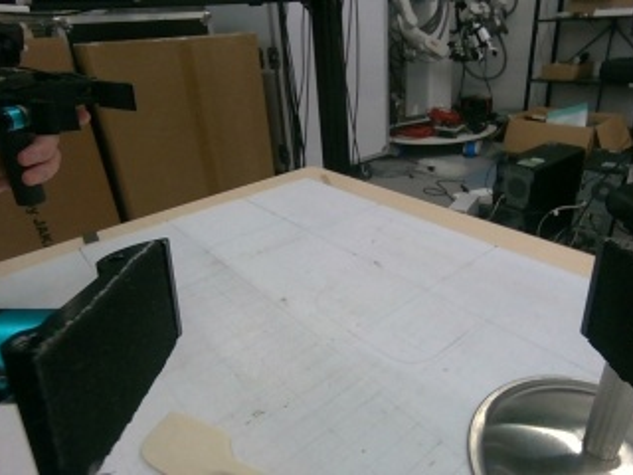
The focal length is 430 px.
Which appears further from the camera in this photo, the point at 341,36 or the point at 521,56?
the point at 521,56

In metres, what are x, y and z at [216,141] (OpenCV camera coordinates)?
(-0.472, -0.456, 2.062)

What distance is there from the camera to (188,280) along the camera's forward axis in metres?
0.507

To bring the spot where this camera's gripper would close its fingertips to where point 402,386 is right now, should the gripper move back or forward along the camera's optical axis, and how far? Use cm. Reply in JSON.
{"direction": "forward", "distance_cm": 21.5}

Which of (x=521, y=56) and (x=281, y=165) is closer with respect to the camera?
(x=281, y=165)

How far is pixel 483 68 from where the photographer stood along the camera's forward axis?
3304mm

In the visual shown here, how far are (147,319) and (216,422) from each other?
266 mm

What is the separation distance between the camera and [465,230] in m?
0.553

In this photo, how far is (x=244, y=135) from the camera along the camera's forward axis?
214.4 centimetres

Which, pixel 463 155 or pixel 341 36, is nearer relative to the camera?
pixel 341 36

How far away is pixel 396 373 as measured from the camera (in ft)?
1.116

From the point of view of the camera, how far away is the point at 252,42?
203.2 centimetres

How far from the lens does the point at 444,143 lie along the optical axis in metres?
2.946

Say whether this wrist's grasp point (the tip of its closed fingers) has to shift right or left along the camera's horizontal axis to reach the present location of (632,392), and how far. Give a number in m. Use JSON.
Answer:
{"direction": "right", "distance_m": 0.153}

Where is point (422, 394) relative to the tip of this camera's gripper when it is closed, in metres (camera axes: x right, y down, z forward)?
(0.066, 0.111, 0.205)

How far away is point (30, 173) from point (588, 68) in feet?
11.242

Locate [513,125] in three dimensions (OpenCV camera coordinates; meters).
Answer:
(1.257, -0.714, 2.686)

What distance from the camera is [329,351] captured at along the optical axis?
0.372 meters

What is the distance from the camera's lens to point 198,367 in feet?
1.216

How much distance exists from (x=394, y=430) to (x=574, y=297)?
0.236m

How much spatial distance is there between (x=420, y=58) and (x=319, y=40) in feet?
6.162

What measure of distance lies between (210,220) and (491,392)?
475 millimetres

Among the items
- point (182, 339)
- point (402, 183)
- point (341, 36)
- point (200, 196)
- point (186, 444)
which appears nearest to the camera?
point (186, 444)

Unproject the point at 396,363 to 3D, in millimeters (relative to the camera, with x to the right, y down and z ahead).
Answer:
(66, 103, 350)

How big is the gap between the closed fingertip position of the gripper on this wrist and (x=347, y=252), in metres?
0.417

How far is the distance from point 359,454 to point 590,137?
261.2cm

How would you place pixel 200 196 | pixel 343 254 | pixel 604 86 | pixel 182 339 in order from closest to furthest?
pixel 182 339, pixel 343 254, pixel 200 196, pixel 604 86
